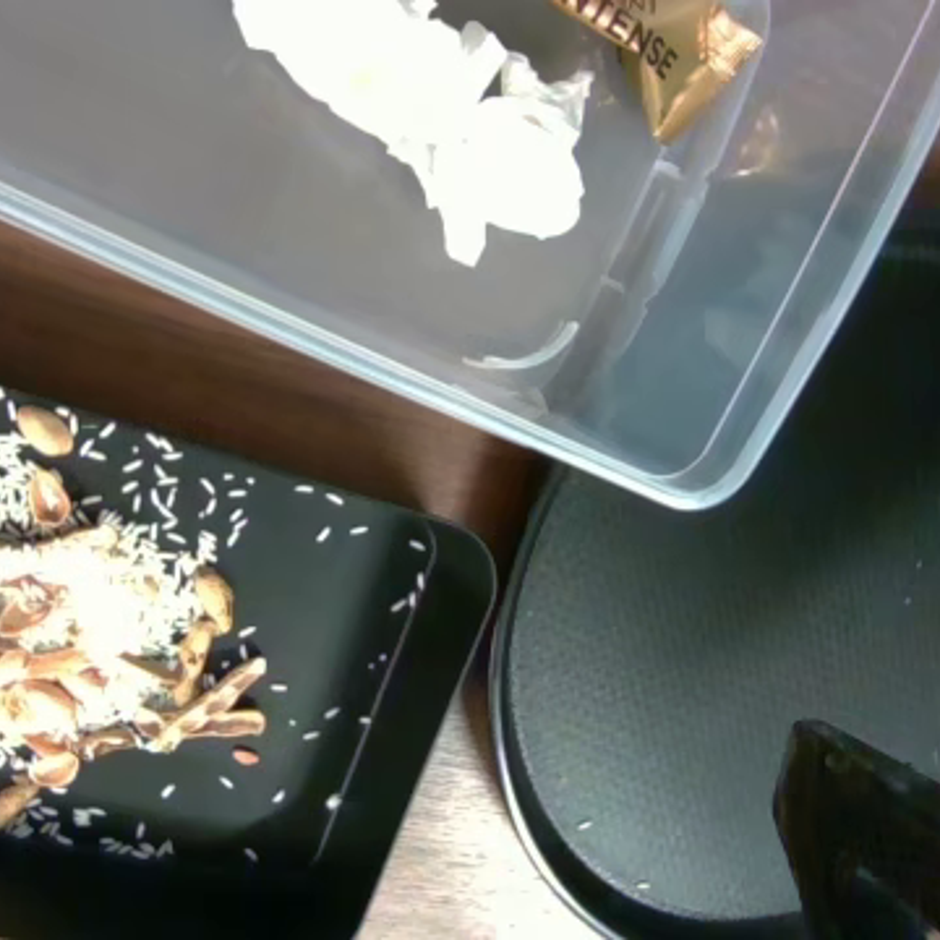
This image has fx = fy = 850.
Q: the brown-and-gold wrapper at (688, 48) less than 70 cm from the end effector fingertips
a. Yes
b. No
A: a. Yes
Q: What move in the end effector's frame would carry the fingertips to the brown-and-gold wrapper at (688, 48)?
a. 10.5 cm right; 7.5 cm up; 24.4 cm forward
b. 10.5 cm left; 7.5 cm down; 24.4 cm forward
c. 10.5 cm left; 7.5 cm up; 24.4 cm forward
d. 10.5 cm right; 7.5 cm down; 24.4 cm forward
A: a. 10.5 cm right; 7.5 cm up; 24.4 cm forward
